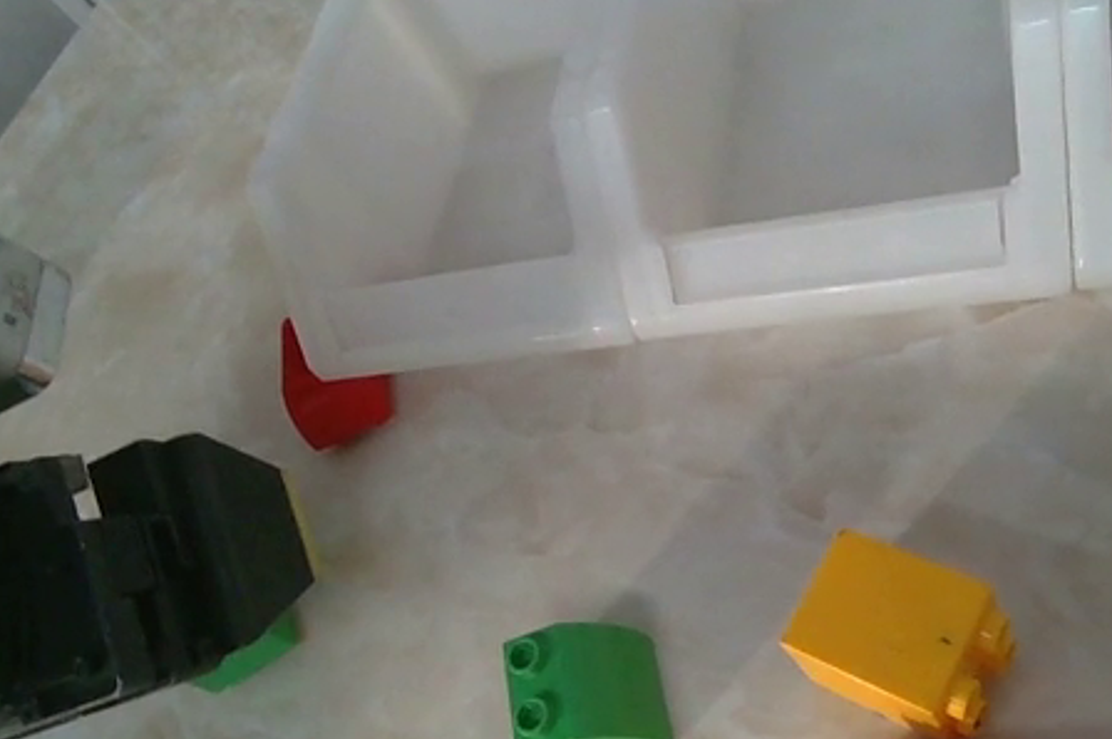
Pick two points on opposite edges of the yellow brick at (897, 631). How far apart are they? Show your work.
Actual size: about 4.7 cm
Edges: (807, 588), (993, 677)
Size in the image = sqrt((993 - 807)^2 + (677 - 588)^2) = 206 px
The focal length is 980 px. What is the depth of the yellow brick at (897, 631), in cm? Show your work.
Distance = focal length * actual size / size in the image = 980 * 4.7 / 206 = 22.4 cm
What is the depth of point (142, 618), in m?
0.238
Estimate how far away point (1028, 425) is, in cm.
26.1
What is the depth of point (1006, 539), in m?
0.249
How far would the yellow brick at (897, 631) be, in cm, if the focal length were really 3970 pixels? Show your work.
Distance = focal length * actual size / size in the image = 3970 * 4.7 / 206 = 90.6 cm
